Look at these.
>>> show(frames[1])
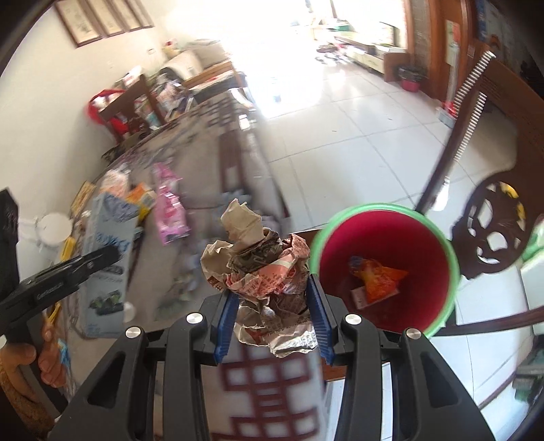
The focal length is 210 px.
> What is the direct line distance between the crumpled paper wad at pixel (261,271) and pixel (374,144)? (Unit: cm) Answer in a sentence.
Going straight from the crumpled paper wad at pixel (261,271) to pixel (374,144) covers 150.2cm.
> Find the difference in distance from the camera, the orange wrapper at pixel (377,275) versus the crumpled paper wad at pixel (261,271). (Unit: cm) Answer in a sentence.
Compared with the crumpled paper wad at pixel (261,271), the orange wrapper at pixel (377,275) is farther from the lens by 31.6cm.
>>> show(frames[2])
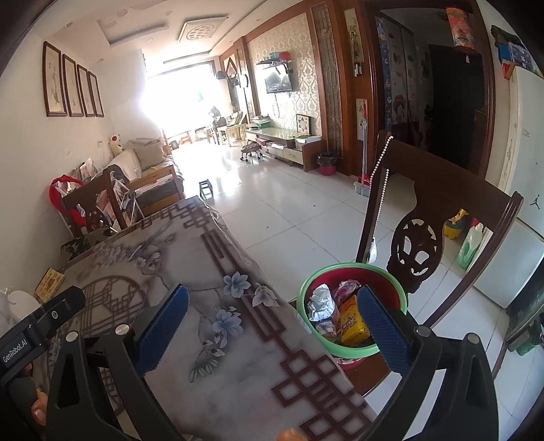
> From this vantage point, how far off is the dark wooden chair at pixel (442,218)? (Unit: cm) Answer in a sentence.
The photo places the dark wooden chair at pixel (442,218) at a depth of 37.6cm.
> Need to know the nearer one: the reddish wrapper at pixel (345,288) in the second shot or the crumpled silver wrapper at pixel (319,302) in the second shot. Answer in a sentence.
In the comparison between the reddish wrapper at pixel (345,288) in the second shot and the crumpled silver wrapper at pixel (319,302) in the second shot, the closer to the camera is the crumpled silver wrapper.
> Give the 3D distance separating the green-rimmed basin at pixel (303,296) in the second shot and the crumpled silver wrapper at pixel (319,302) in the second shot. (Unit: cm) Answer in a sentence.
Taking depth into account, the green-rimmed basin at pixel (303,296) in the second shot and the crumpled silver wrapper at pixel (319,302) in the second shot are 4.1cm apart.
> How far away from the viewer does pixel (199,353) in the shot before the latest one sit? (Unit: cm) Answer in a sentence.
The estimated depth of pixel (199,353) in the shot before the latest one from the camera is 6.2cm.
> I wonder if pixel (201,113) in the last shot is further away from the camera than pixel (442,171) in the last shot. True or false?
True.
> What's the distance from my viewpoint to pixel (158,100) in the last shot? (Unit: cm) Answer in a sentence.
From the lens, pixel (158,100) in the last shot is about 376.1cm away.
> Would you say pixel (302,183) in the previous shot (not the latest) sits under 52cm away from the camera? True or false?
False.
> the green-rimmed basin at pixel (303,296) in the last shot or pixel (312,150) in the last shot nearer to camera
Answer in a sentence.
From the camera's viewpoint, the closer of the green-rimmed basin at pixel (303,296) in the last shot and pixel (312,150) in the last shot is the green-rimmed basin at pixel (303,296) in the last shot.
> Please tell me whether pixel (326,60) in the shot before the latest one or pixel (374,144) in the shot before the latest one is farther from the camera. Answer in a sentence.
Of pixel (326,60) in the shot before the latest one and pixel (374,144) in the shot before the latest one, the one sitting further away is pixel (326,60) in the shot before the latest one.
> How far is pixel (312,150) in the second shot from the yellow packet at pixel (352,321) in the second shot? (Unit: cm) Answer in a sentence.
Going straight from pixel (312,150) in the second shot to the yellow packet at pixel (352,321) in the second shot covers 250.7cm.
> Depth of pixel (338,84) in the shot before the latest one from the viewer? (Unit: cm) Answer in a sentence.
Along the camera's viewing axis, pixel (338,84) in the shot before the latest one is 181.5cm out.
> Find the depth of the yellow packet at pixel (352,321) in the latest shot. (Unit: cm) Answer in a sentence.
The distance from the camera to the yellow packet at pixel (352,321) in the latest shot is 40.7cm.
